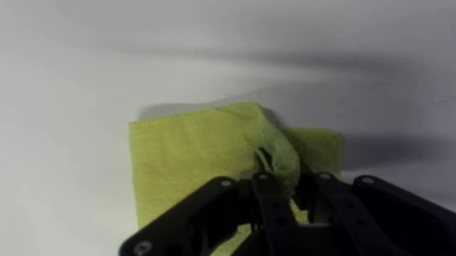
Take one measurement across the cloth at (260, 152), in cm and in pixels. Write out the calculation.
True size ≈ 14.3 cm
Endpoints: (132, 175), (343, 138)
Size in the image = √((343 − 132)² + (175 − 138)²) = 214 px
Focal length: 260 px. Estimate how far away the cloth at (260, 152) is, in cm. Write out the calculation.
Depth = focal length × true size / size in the image = 260 × 14.3 / 214 = 17.4 cm
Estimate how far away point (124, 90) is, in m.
0.193
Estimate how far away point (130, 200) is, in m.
0.202
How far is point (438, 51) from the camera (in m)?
0.148
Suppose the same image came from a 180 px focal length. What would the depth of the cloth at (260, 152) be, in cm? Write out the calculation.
Depth = focal length × true size / size in the image = 180 × 14.3 / 214 = 12.0 cm
